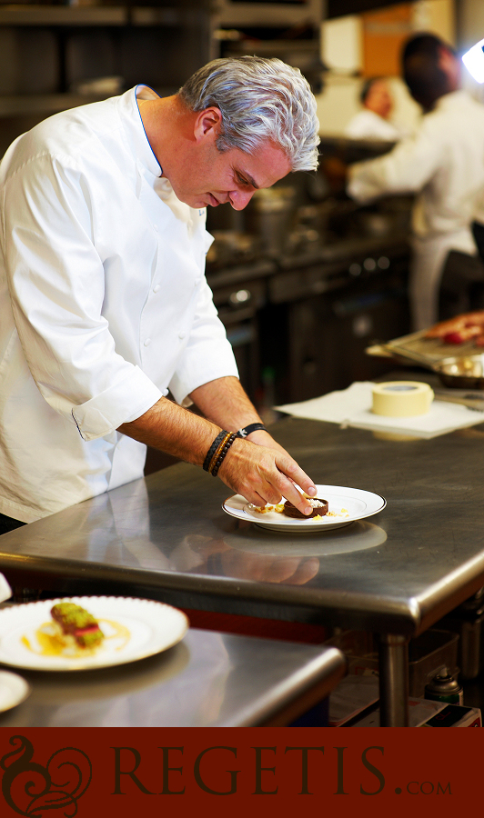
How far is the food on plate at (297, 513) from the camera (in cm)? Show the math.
Edge pixels: (283, 510), (328, 506)
Physical size ≈ 8.3 cm
Size in pixels = sqrt((328 - 283)^2 + (510 - 506)^2) = 45 px
Focal length ≈ 1840 px
Depth = focal length * physical size / size in pixels = 1840 * 8.3 / 45 = 339.4 cm
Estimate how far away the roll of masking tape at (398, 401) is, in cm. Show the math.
Edge pixels: (372, 397), (433, 397)
Physical size ≈ 13.9 cm
Size in pixels = 433 - 372 = 61 px
Depth = focal length * physical size / size in pixels = 1840 * 13.9 / 61 = 419.3 cm
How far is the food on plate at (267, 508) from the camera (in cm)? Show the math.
Edge pixels: (246, 508), (284, 507)
Physical size ≈ 7.0 cm
Size in pixels = sqrt((284 - 246)^2 + (508 - 507)^2) = 38 px
Depth = focal length * physical size / size in pixels = 1840 * 7.0 / 38 = 338.9 cm
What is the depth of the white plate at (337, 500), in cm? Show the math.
Edge pixels: (232, 515), (384, 498)
Physical size ≈ 28.2 cm
Size in pixels = sqrt((384 - 232)^2 + (515 - 498)^2) = 153 px
Depth = focal length * physical size / size in pixels = 1840 * 28.2 / 153 = 339.1 cm
